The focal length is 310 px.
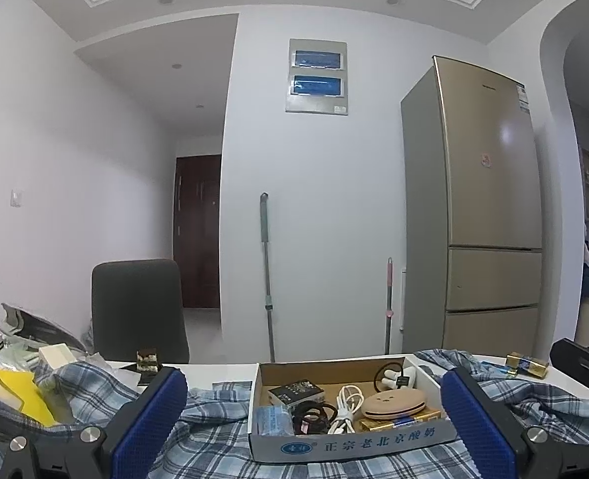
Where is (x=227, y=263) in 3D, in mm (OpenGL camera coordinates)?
(-339, -115, -1515)

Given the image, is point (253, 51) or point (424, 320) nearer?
point (424, 320)

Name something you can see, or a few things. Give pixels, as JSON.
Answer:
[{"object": "yellow bag", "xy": [12, 392]}]

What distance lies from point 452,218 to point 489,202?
0.650 ft

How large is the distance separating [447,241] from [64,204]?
2376mm

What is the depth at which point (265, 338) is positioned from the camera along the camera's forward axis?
4.954 feet

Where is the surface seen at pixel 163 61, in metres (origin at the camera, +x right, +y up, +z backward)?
(-1.098, 1.513, -2.067)

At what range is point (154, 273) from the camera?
1033 millimetres

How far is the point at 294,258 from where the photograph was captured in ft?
5.008

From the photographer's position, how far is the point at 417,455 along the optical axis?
251 millimetres

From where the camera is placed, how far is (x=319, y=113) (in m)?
1.548

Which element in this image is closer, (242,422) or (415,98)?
(242,422)

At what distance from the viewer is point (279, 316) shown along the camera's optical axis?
151.5cm

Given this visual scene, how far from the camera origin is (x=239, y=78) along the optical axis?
5.035 ft

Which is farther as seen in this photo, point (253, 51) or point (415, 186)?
point (253, 51)

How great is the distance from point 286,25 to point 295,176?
1006mm

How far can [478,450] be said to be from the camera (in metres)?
0.067

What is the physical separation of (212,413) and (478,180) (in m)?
1.182
